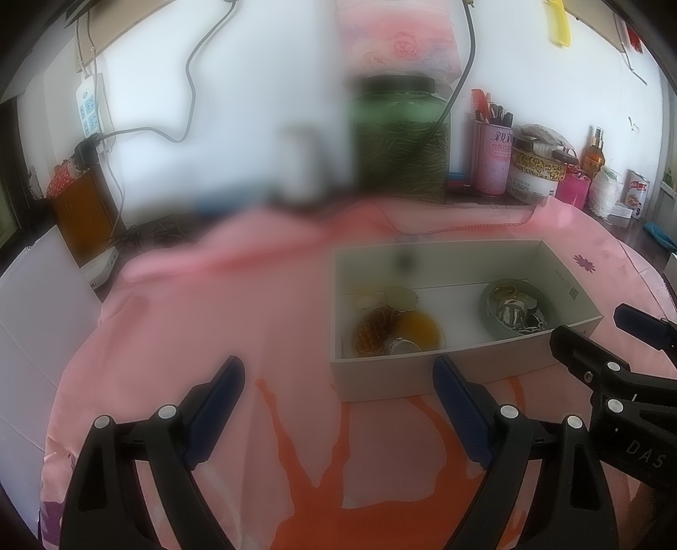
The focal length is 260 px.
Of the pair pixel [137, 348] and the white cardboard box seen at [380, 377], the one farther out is pixel [137, 348].
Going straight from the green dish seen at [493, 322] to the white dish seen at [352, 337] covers 10.4 cm.
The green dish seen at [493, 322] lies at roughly 16.6 cm from the camera.
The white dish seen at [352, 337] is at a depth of 16.6 cm.
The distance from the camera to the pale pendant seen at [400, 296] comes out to 18.7 cm.
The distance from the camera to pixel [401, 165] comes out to 25.1 cm.
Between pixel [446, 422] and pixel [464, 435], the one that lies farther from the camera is pixel [446, 422].
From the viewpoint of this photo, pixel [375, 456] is 12.0 cm away.
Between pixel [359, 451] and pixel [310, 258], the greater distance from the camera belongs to pixel [310, 258].
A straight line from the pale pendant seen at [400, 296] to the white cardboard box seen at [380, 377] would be 7.5 cm long.
